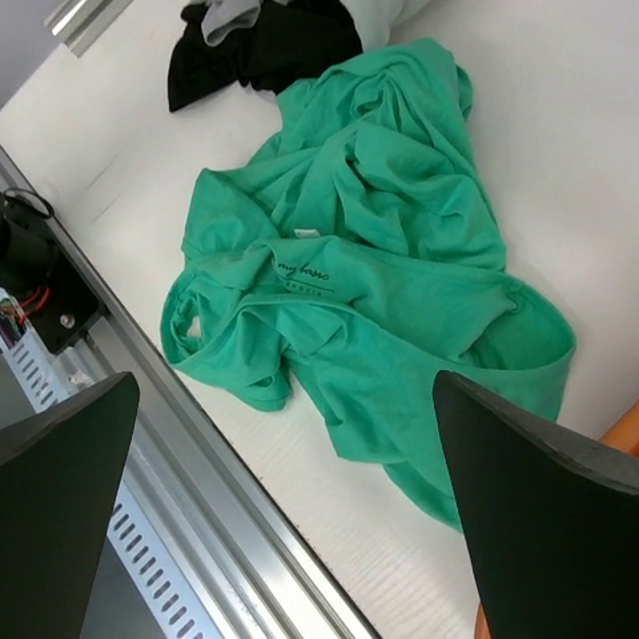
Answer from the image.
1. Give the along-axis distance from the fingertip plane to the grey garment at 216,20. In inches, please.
Approximately 17.2 in.
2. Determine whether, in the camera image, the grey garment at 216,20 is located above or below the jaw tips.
In the camera image, the grey garment at 216,20 is above the jaw tips.
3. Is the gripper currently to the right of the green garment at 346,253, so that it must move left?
Nope.
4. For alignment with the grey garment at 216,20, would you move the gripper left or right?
The answer is left.
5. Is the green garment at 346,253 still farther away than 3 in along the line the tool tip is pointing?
Yep.
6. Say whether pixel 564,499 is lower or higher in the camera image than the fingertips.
In the camera image, pixel 564,499 appears lower than the fingertips.
